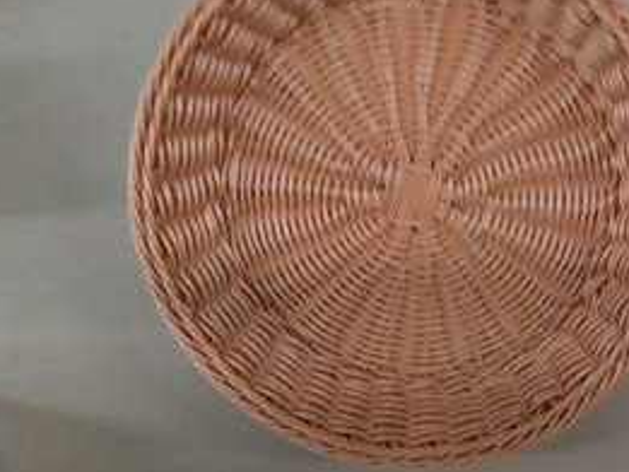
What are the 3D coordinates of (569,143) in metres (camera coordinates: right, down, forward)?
(0.140, -0.051, 0.501)

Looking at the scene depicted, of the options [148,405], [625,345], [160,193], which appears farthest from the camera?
[148,405]

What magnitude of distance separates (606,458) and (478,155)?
0.202 metres

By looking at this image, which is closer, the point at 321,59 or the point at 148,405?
the point at 321,59

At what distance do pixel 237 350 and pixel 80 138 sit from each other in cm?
15.0

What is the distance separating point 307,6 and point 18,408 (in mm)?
300

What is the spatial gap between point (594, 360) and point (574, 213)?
0.271ft

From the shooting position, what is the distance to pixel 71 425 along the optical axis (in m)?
0.597

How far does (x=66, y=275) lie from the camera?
22.85 inches

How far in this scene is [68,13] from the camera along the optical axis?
0.553 meters

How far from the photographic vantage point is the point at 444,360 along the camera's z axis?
534 mm

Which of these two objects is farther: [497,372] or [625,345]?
[497,372]

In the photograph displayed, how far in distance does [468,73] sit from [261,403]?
8.28 inches

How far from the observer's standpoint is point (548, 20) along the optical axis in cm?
48.2

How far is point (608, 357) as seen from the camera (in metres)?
0.480

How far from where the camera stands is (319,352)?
21.52 inches

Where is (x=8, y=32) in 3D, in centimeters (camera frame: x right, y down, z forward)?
(-16.3, -11.0, 56.1)

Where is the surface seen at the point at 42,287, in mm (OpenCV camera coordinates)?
(-156, 32, 585)

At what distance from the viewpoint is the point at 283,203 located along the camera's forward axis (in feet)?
1.771

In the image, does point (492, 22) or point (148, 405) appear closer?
point (492, 22)

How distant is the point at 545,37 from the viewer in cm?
49.3

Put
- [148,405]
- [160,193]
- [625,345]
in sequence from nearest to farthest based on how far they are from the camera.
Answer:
[625,345], [160,193], [148,405]

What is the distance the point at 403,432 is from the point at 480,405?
46 millimetres
